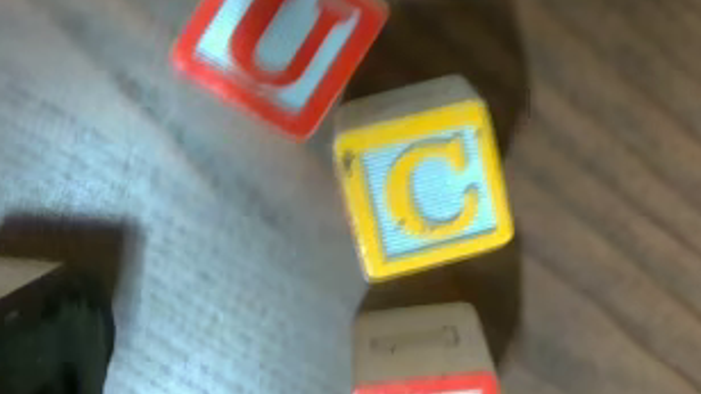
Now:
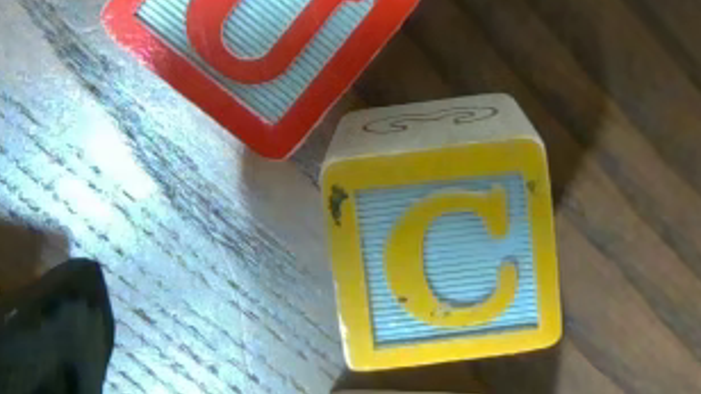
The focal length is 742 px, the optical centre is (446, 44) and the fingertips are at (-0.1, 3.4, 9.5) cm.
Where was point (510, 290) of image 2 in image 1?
[474, 207]
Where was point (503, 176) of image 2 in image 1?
[460, 128]
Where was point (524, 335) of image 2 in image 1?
[488, 237]
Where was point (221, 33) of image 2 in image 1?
[254, 54]
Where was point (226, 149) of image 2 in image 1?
[256, 142]
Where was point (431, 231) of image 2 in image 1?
[414, 173]
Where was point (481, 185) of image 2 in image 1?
[445, 137]
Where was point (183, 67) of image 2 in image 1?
[230, 81]
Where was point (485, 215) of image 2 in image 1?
[450, 157]
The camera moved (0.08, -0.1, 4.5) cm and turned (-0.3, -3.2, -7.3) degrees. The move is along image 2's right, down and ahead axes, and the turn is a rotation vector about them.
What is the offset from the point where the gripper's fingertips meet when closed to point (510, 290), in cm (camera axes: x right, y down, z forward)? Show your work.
In image 1: (474, 207)
Lens distortion: small
Without the rotation = (474, 207) rotated by (0.3, 3.2, 7.3) degrees = (495, 208)
Disparity in y = 208 - 290 = -82 px
Pixels from centre = 208 - 44 = 164 px
Depth = (focal length * move down - pixels from centre * move ahead) / disparity = (742 * (-0.1) - 164 * 4.5) / (-82) = (-74.2 - 738) / (-82) = -812.2 / (-82) = 9.9 cm
Right of the camera = (x - centre x) * depth / focal length = (510 - 446) * 9.9 / 742 = 0.9 cm
Down from the camera = (y - centre y) * depth / focal length = (290 - 44) * 9.9 / 742 = 3.3 cm
Offset = (right, down, depth) - fingertips = (0.9, 3.3, 9.9) - (-0.1, 3.4, 9.5) = (1.0, -0.1, 0.4) cm
Between the fingers? yes
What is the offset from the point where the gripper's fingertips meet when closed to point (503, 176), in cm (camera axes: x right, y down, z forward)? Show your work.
In image 1: (460, 128)
Lens distortion: small
Without the rotation = (460, 128) rotated by (0.3, 3.2, 7.3) degrees = (491, 128)
Disparity in y = 128 - 176 = -48 px
Pixels from centre = 128 - 44 = 84 px
Depth = (focal length * move down - pixels from centre * move ahead) / disparity = (742 * (-0.1) - 84 * 4.5) / (-48) = (-74.2 - 378) / (-48) = -452.2 / (-48) = 9.4 cm
Right of the camera = (x - centre x) * depth / focal length = (503 - 446) * 9.4 / 742 = 0.7 cm
Down from the camera = (y - centre y) * depth / focal length = (176 - 44) * 9.4 / 742 = 1.7 cm
Offset = (right, down, depth) - fingertips = (0.7, 1.7, 9.4) - (-0.1, 3.4, 9.5) = (0.8, -1.7, -0.1) cm
Between the fingers? maybe
